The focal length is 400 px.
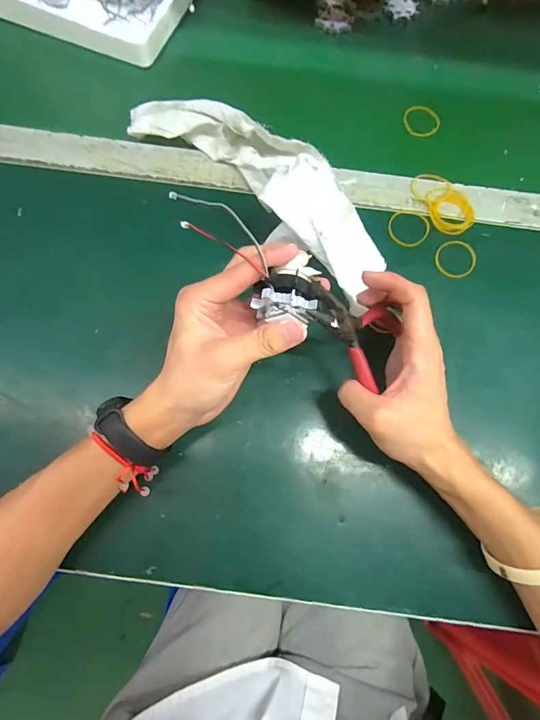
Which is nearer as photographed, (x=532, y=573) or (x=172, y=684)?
(x=532, y=573)

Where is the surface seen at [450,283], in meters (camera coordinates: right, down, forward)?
(0.172, -0.073, 0.378)

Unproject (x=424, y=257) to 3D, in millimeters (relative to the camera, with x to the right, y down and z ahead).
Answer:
(148, -98, 380)

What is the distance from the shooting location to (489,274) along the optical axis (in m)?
0.379

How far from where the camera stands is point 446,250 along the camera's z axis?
1.248ft

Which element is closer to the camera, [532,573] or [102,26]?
[532,573]

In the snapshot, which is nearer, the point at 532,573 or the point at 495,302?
the point at 532,573

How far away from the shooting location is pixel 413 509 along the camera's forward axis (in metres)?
0.322

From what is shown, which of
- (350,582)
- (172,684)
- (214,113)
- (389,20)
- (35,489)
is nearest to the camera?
(35,489)

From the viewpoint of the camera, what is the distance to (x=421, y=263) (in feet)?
1.242

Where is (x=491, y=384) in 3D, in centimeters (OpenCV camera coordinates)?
(20.1, 2.2, 36.1)

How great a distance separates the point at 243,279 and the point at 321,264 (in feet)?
0.340

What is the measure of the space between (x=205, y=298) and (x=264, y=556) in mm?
204

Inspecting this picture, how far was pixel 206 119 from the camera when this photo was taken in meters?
0.380

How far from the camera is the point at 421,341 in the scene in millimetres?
264

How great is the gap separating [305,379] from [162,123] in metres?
0.284

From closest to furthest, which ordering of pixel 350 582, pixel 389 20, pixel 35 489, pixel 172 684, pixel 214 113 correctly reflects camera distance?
pixel 35 489, pixel 350 582, pixel 214 113, pixel 172 684, pixel 389 20

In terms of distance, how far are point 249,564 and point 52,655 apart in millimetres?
779

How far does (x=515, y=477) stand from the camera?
33.3 cm

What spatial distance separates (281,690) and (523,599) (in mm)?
246

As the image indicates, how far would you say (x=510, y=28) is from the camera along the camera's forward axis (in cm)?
47.6

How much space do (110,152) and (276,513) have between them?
0.381m

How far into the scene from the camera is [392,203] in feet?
1.288
